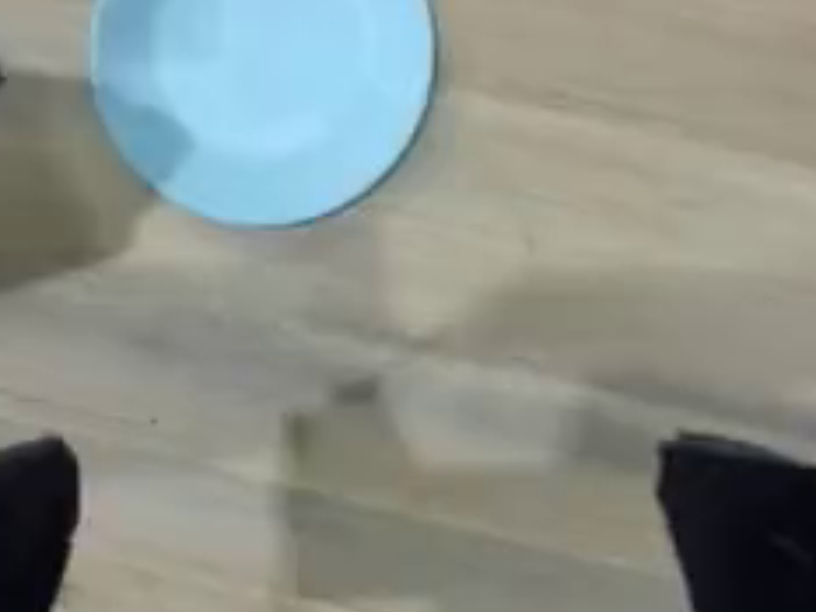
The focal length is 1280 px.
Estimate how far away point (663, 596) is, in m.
0.44
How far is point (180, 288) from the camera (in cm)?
43.9
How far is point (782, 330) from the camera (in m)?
0.43
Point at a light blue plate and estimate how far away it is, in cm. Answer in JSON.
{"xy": [260, 8], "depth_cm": 42.6}
